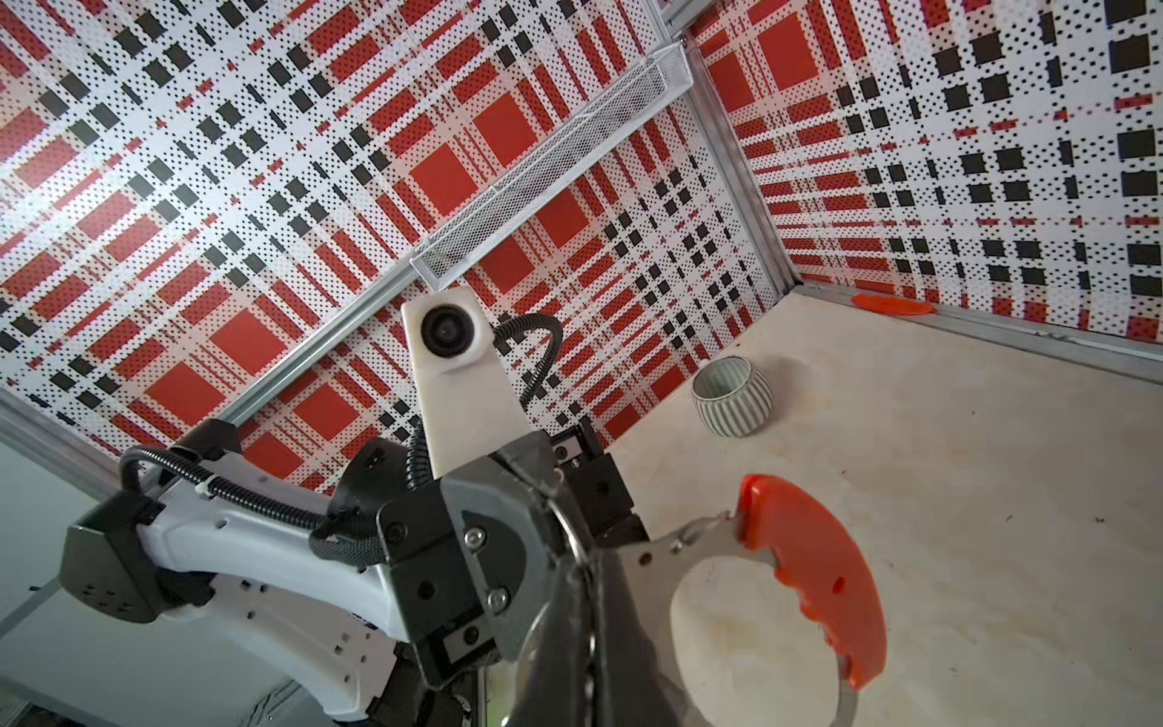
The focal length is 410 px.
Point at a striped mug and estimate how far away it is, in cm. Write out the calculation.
Pixel: (728, 407)
Edges: (706, 364), (755, 428)
Apparent size = √((755 − 706)² + (428 − 364)²) = 81 px
Real size ≈ 10.8 cm
Depth = focal length × real size ÷ apparent size = 410 × 10.8 ÷ 81 = 54.7 cm
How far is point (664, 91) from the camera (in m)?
0.59
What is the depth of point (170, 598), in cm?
28.9
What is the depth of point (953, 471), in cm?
38.4
